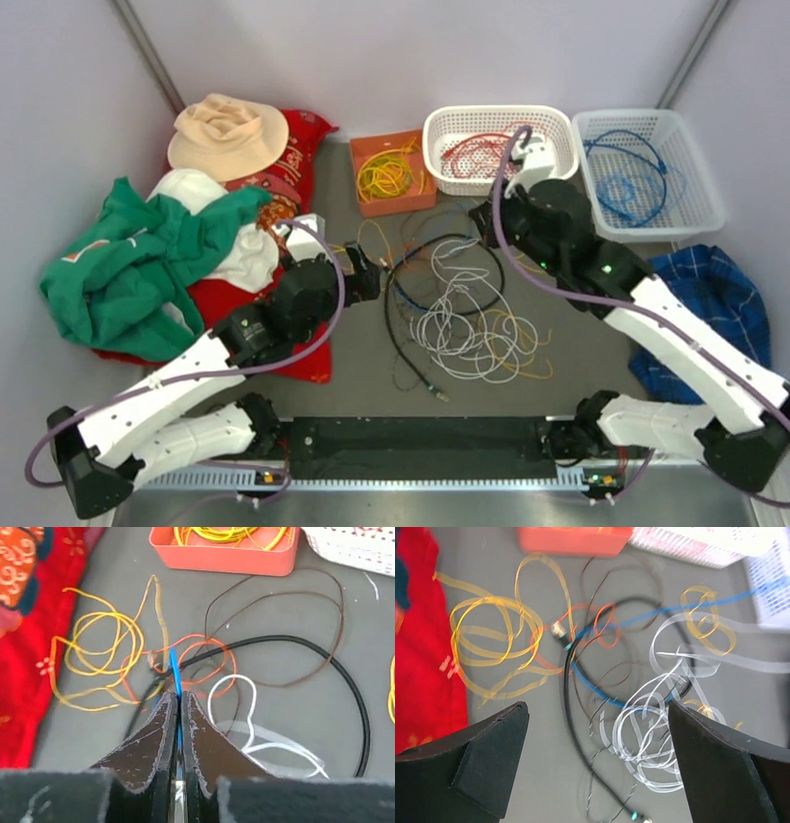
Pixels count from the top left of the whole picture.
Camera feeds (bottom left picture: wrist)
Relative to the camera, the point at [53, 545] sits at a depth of 485 millimeters.
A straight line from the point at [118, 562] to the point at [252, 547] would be 201 millimeters long.
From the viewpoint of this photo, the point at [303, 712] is 426 millimeters away.
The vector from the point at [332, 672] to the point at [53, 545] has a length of 389 millimeters.
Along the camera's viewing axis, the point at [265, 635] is 460 millimeters out.
